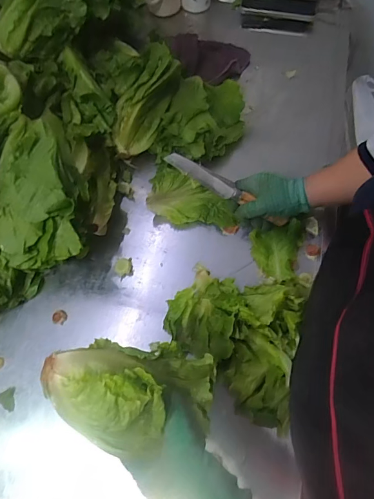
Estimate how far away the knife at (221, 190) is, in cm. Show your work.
Edge pixels: (165, 157), (287, 220)
True size across the line of sight ≈ 20.5 cm
Size in pixels = √((287 − 165)² + (220 − 157)²) = 137 px
Focal length ≈ 370 px
Distance = focal length × true size ÷ size in pixels = 370 × 20.5 ÷ 137 = 55.4 cm
